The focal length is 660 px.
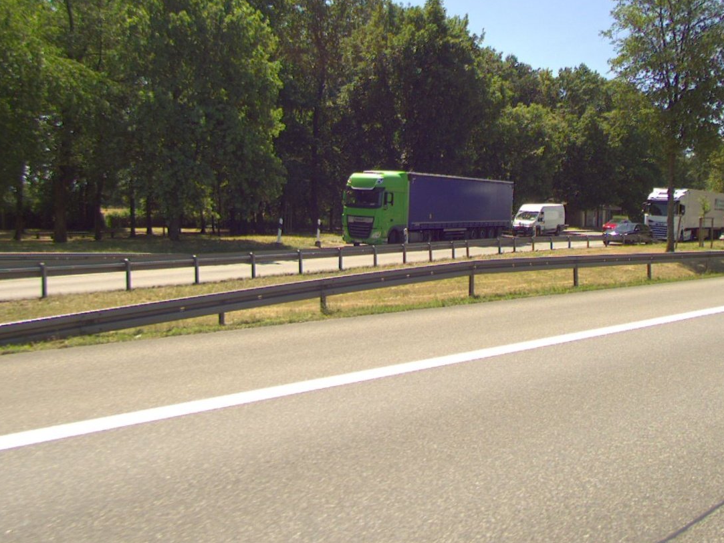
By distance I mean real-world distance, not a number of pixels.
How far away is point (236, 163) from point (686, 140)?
775 inches

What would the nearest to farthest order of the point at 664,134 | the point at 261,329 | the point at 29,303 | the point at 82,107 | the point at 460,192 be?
the point at 261,329, the point at 29,303, the point at 82,107, the point at 664,134, the point at 460,192

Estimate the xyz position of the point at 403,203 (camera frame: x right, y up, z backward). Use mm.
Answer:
(2167, 3449, -34598)

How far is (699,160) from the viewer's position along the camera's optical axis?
2800 centimetres

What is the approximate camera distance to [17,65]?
23.7 meters

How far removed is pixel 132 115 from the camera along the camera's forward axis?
26358 mm

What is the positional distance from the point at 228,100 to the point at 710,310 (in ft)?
78.2

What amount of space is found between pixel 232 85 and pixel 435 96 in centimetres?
1920

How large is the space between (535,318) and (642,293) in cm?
526

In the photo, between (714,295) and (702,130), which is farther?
(702,130)

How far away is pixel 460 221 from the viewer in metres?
39.8

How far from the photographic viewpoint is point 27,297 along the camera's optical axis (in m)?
13.3

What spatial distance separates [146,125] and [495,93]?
28.8 m

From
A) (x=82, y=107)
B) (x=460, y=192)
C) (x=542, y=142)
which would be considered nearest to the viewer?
(x=82, y=107)

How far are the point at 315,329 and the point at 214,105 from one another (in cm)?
2065

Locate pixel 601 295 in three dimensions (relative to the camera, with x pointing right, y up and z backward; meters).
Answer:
(4.99, -0.49, -13.87)

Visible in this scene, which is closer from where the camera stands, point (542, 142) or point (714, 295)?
point (714, 295)

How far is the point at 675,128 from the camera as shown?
28.4 m

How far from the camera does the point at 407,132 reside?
44651 mm

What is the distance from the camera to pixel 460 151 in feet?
168

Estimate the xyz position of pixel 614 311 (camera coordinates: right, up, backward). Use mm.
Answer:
(4336, -654, -11471)

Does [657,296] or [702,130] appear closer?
[657,296]

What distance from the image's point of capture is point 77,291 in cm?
1414
